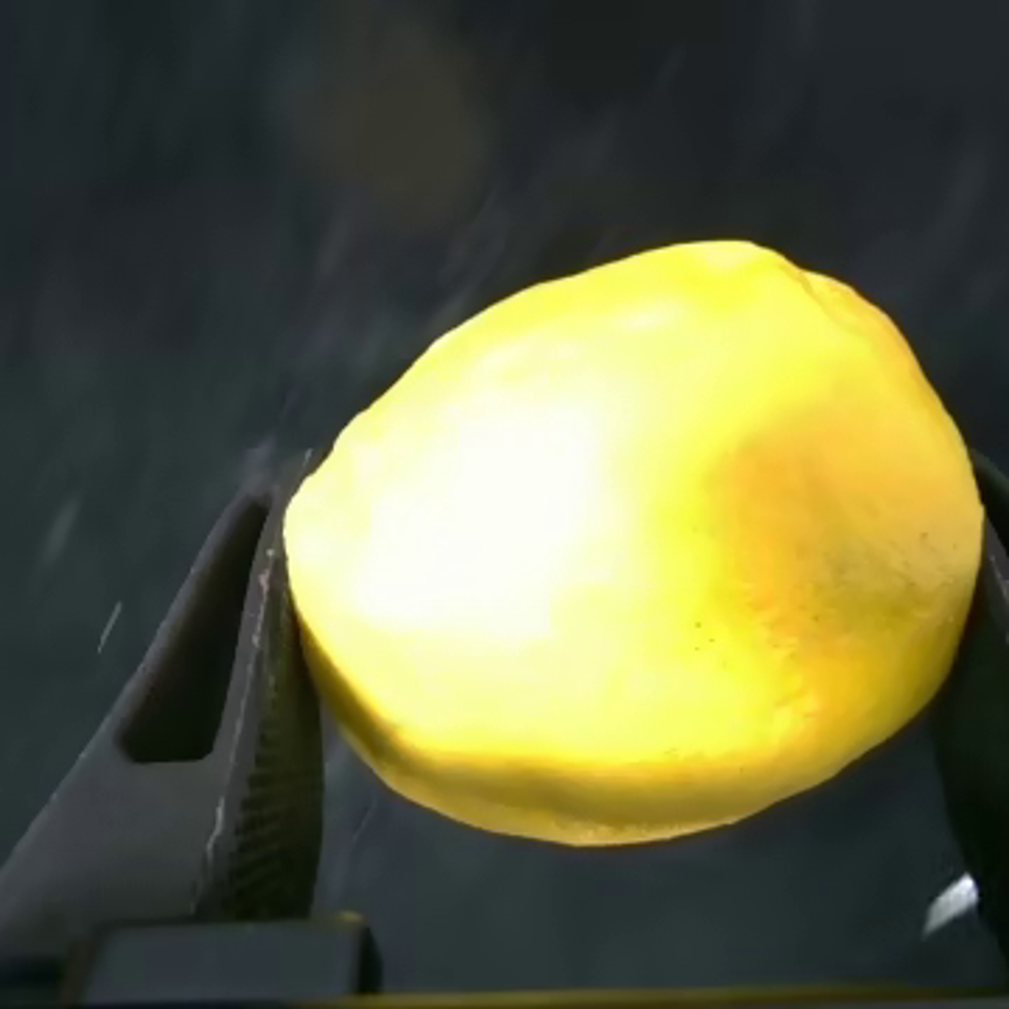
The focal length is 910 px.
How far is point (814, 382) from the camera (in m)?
0.08
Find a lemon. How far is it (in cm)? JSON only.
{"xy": [634, 528], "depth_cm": 7.9}
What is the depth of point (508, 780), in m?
0.09
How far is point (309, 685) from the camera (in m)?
0.10
